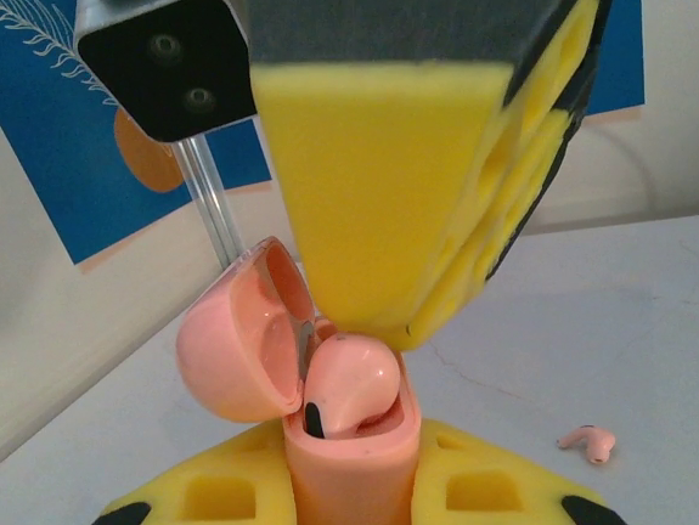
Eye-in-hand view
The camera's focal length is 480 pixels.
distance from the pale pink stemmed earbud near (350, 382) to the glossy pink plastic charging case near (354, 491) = 1.5cm.
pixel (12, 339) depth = 51.7cm.
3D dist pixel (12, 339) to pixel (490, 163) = 60.4cm.
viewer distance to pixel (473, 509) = 7.0cm.
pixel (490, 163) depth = 6.6cm.
